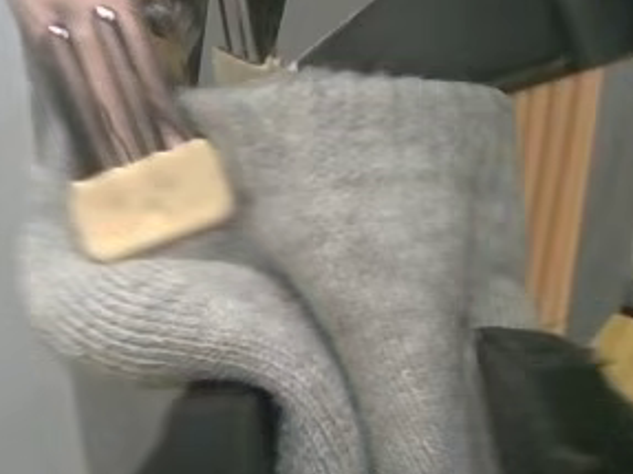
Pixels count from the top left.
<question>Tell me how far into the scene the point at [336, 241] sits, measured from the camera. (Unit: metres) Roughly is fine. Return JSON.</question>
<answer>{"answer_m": 0.11}</answer>
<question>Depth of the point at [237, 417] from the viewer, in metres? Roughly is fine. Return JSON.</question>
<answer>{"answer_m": 0.08}</answer>
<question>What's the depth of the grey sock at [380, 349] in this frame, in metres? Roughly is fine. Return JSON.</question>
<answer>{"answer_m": 0.10}</answer>
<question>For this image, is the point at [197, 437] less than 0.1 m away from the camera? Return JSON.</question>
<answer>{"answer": true}</answer>
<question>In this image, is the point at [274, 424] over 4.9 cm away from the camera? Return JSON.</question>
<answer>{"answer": true}</answer>
